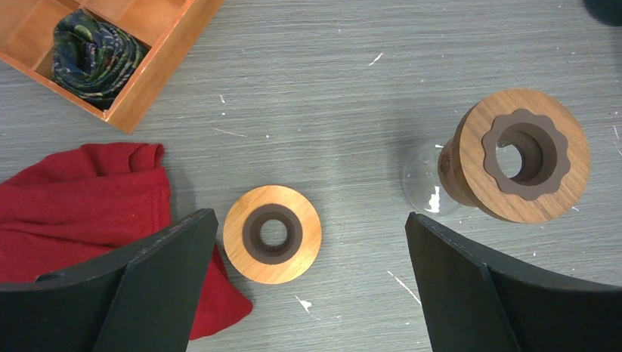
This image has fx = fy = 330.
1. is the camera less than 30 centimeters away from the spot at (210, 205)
no
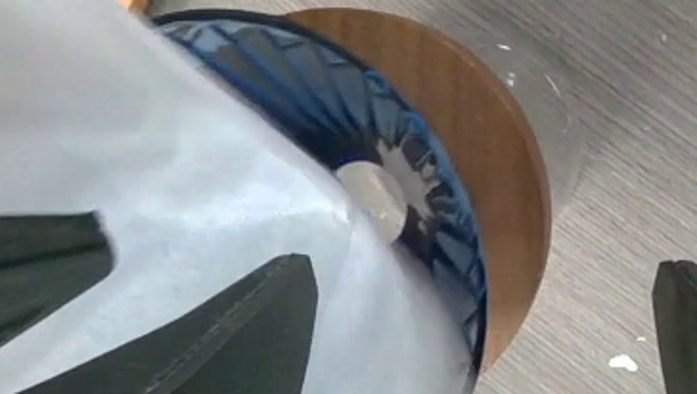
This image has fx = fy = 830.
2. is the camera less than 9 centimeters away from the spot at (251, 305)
no
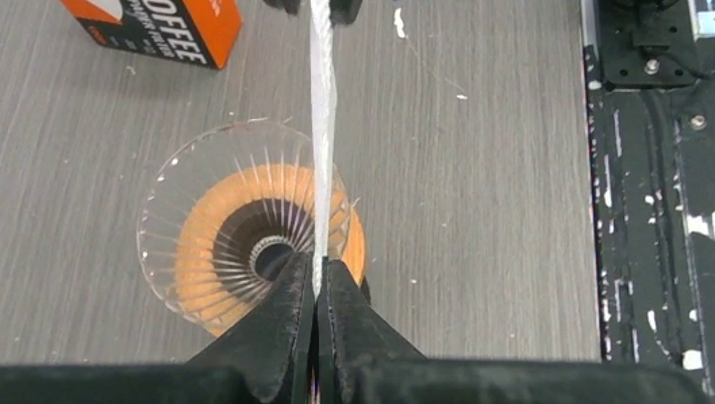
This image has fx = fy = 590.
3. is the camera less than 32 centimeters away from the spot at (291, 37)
no
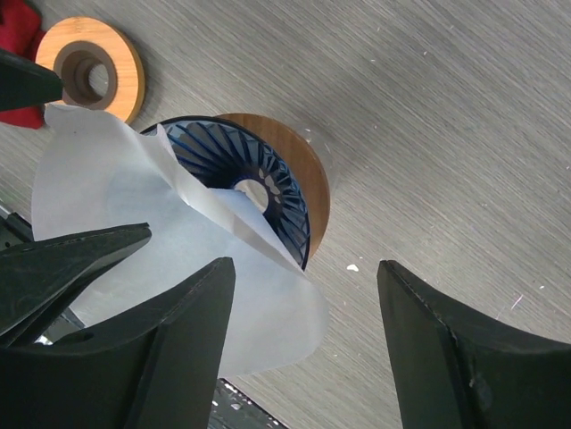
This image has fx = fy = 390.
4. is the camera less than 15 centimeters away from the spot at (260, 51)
no
